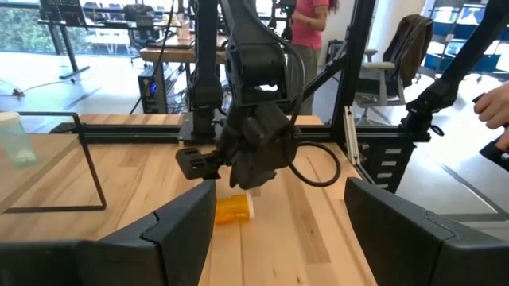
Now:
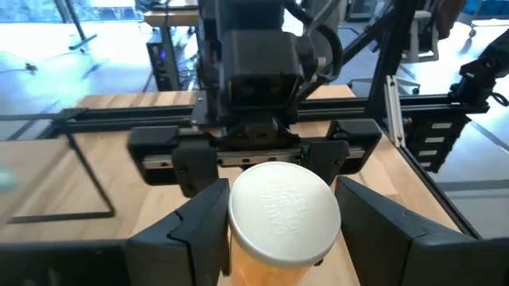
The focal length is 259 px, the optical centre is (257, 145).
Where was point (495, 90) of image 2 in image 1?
[434, 123]
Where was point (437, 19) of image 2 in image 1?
[401, 70]
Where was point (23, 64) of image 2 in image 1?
[10, 90]
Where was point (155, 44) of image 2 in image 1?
[146, 77]
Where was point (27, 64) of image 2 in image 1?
[14, 90]
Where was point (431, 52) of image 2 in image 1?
[397, 97]
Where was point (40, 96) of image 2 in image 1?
[24, 121]
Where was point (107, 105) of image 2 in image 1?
[103, 121]
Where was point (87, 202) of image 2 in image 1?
[80, 197]
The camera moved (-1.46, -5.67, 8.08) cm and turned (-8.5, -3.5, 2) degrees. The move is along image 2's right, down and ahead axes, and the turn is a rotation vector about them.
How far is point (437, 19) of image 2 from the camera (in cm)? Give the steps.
In image 1: (401, 70)
Lens distortion: small
Corrected for the turn = (401, 70) rotated by (8.5, 3.5, -2) degrees = (428, 16)
Disparity in x = 428 − 437 = -9 px, too small to triangulate
Depth by eye ≈ 180.3 cm
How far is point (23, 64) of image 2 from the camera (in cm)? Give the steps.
In image 1: (10, 90)
Lens distortion: small
Corrected for the turn = (10, 90) rotated by (8.5, 3.5, -2) degrees = (27, 61)
Disparity in x = 27 − 23 = 4 px, too small to triangulate
Depth by eye ≈ 309.3 cm
